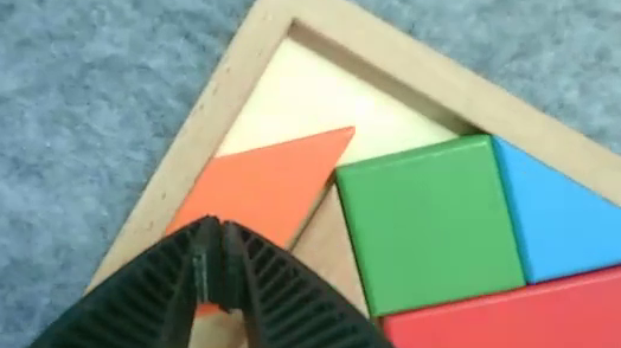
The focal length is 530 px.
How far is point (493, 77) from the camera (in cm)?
12.6
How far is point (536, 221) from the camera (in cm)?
11.8
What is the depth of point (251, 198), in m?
0.123
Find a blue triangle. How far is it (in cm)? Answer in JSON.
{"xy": [567, 227], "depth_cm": 11.8}
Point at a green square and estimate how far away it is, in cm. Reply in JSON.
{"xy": [427, 217], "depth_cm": 11.8}
